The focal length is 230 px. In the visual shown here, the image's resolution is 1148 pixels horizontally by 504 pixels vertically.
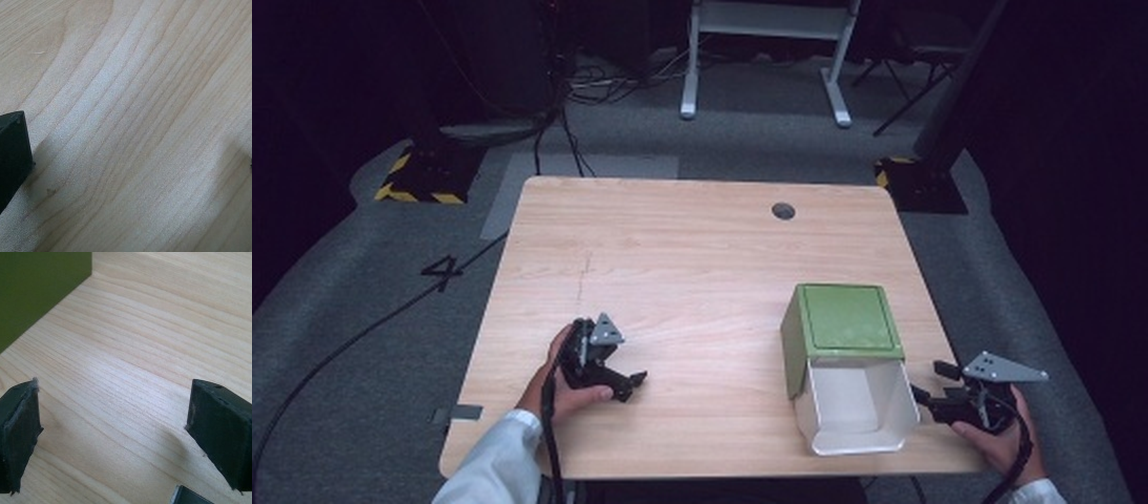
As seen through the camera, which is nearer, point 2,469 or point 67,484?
point 2,469

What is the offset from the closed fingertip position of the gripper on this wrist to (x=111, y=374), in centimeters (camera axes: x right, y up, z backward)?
(-0.1, 0.9, -1.9)

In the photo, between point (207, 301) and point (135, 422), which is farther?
point (207, 301)

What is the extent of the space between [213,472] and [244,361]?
74mm

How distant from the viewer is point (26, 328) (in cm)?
14.0

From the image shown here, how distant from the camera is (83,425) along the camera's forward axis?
0.11m

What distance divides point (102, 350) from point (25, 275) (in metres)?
0.06

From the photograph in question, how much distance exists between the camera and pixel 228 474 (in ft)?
0.25

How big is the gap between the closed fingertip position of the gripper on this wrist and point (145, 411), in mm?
22

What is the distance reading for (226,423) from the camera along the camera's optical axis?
0.08m

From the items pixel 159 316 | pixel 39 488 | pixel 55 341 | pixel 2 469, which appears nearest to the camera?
pixel 2 469

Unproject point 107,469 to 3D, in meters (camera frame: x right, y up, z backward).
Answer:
(-0.009, -0.042, -0.103)

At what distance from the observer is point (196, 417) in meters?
0.09

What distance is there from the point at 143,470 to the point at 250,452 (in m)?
0.05

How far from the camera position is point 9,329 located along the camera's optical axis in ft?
0.42

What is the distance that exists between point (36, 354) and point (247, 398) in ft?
0.40

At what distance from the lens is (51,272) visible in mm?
139

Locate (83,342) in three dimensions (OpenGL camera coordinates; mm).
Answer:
(-27, 22, -142)

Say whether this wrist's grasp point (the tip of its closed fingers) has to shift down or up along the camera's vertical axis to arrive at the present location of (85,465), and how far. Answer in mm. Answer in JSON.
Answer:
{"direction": "down", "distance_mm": 34}

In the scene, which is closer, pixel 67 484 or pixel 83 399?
pixel 67 484

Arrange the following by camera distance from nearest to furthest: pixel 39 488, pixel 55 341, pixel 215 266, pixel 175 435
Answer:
1. pixel 39 488
2. pixel 175 435
3. pixel 55 341
4. pixel 215 266

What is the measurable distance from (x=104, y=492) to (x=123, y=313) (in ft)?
0.38

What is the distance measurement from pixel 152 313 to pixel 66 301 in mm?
62

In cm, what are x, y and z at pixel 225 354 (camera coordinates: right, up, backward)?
(6.1, 1.5, -15.1)

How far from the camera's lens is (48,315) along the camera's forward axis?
0.15 m

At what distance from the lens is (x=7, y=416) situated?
0.202ft

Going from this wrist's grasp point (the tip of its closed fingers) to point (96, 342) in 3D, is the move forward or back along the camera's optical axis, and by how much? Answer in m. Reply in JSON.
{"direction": "forward", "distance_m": 0.031}
